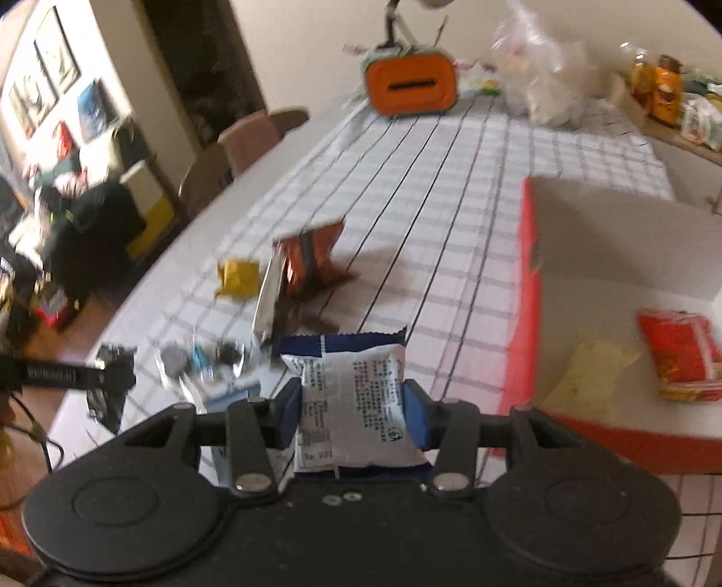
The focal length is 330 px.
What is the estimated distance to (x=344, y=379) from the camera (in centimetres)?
13.5

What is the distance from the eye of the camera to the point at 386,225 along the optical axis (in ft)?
1.35

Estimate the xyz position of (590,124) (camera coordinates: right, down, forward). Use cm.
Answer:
(51.6, -39.6, 51.5)

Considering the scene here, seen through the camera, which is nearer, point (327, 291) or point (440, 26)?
point (327, 291)

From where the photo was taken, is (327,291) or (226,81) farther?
(226,81)

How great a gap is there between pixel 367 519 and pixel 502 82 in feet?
2.50

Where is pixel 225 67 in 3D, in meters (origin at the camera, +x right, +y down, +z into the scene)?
(-1.220, -2.277, 2.436)

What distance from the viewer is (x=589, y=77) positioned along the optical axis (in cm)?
43.7

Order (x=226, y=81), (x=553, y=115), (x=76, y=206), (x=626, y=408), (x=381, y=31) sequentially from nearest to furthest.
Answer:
(x=626, y=408), (x=553, y=115), (x=381, y=31), (x=76, y=206), (x=226, y=81)

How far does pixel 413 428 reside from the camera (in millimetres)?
109

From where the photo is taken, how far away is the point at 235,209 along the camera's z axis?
528 millimetres

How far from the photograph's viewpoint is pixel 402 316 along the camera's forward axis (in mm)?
319

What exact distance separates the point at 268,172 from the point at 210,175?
234 millimetres

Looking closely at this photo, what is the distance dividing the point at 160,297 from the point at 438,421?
0.45m

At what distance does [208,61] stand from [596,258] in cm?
356.5

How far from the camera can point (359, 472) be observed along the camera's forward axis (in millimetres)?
118

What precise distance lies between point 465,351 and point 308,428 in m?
0.19

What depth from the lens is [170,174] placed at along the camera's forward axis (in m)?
1.84

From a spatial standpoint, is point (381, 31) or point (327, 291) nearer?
point (327, 291)

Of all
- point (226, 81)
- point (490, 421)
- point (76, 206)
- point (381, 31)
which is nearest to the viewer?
point (490, 421)

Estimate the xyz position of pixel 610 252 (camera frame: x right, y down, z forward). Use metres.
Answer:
(0.256, -0.054, 0.259)

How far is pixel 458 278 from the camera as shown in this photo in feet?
1.09

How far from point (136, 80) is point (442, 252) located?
2.18m
